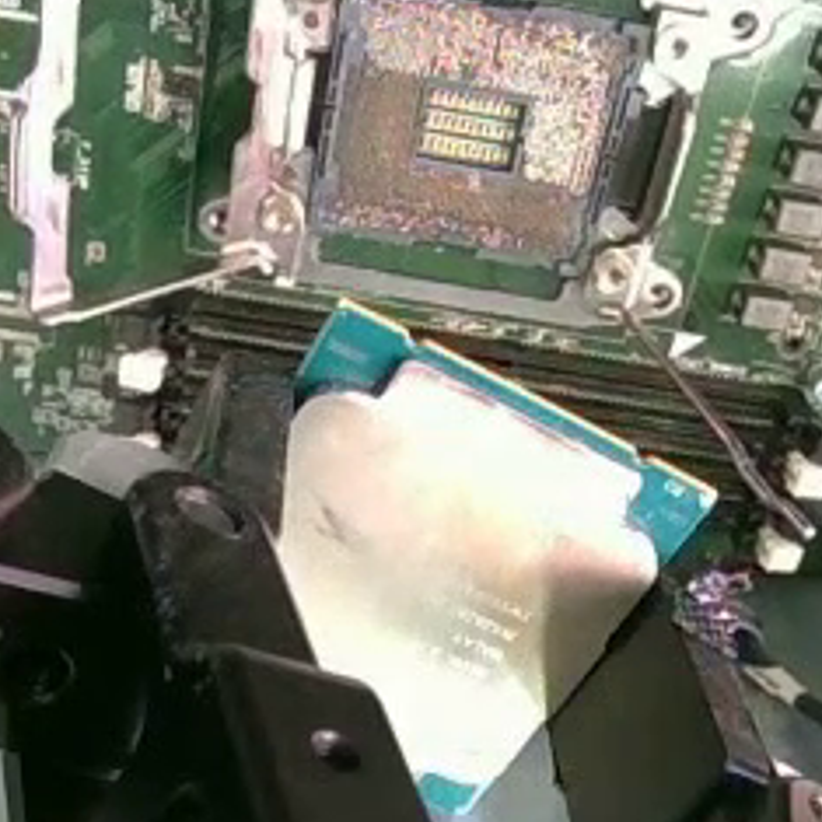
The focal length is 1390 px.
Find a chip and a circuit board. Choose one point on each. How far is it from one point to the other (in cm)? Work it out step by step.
Chip: at (473, 120), depth ≈ 27.2 cm
Circuit board: at (145, 68), depth ≈ 27.0 cm
Difference across the image ≈ 6.5 cm
Depth difference = 27.2 − 27.0 = 0.2 cm
Straight-line distance = √(difference across the image² + depth difference²) = √(6.5² + 0.2²) = 6.5 cm
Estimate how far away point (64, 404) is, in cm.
31.4
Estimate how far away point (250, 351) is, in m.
0.303
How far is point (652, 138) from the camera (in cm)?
27.5
